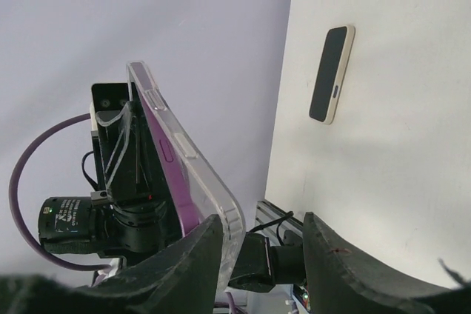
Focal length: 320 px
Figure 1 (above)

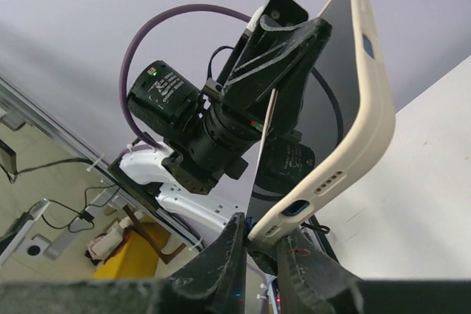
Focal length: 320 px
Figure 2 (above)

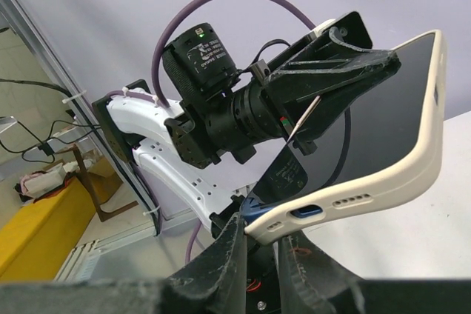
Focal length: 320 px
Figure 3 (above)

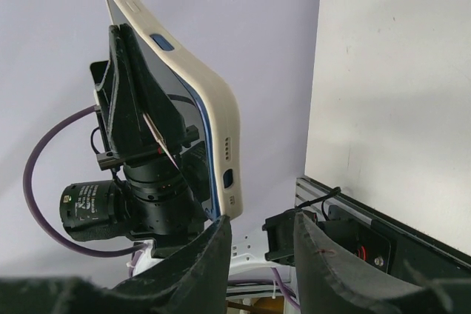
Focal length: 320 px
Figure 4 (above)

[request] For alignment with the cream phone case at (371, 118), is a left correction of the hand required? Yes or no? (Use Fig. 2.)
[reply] no
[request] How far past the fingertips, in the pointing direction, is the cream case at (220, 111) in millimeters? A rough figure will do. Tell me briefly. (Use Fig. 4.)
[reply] About 26 millimetres along the axis.
